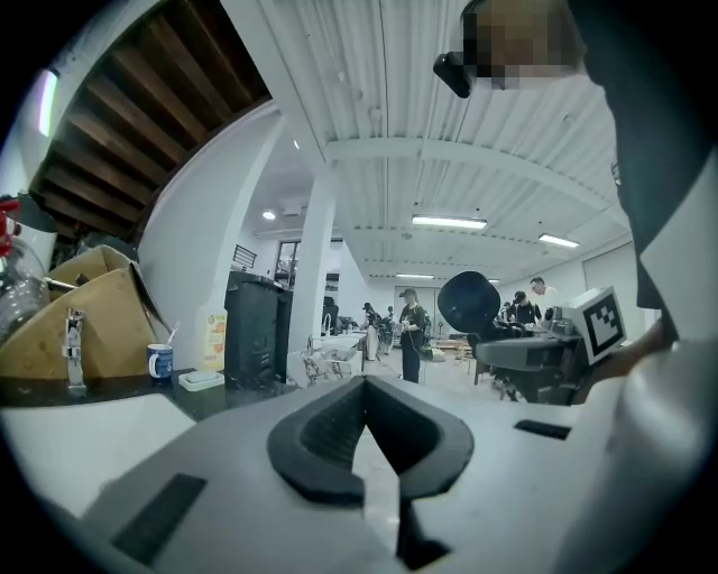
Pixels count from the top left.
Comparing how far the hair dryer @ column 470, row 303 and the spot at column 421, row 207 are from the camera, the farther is the spot at column 421, row 207.
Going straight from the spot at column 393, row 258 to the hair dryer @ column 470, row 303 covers 15.4 ft.
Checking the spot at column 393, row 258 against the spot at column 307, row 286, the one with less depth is the spot at column 307, row 286.
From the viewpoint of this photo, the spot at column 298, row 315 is 5.0 ft away.
